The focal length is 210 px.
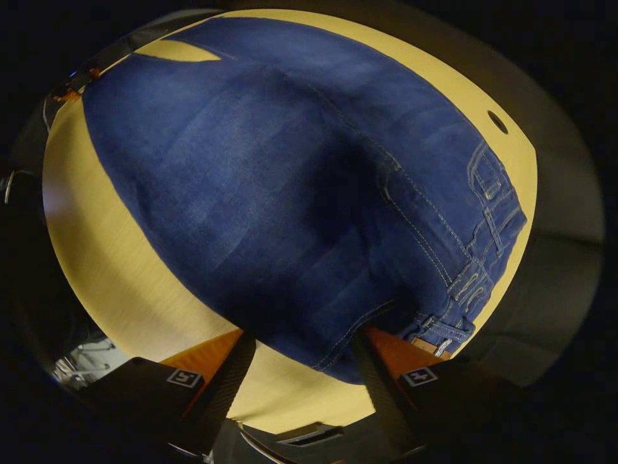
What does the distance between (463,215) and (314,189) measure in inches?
5.04

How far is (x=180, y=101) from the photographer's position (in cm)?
11.3

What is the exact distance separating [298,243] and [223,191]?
0.198 ft

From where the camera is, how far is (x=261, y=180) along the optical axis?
0.401 ft

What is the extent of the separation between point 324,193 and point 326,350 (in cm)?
12.4

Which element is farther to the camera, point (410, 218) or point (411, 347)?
point (410, 218)

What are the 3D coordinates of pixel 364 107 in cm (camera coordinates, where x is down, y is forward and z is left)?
(-11.4, 13.4, -4.6)

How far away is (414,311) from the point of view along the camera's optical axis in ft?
0.43

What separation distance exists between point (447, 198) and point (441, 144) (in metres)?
0.06

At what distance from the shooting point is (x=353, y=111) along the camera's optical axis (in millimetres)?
133

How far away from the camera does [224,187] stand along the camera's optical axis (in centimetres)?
11.9

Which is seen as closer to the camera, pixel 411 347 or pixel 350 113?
pixel 411 347

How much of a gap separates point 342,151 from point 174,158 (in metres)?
0.12

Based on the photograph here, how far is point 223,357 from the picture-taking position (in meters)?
0.08

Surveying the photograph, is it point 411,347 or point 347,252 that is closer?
point 411,347

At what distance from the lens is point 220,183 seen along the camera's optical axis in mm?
119

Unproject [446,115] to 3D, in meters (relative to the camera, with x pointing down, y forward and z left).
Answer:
(-0.137, 0.143, -0.144)

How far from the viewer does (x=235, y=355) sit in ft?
0.30

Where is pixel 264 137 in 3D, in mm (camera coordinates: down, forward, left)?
(-72, 122, 28)

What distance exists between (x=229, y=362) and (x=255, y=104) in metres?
0.19

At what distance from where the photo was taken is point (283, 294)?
0.412 feet
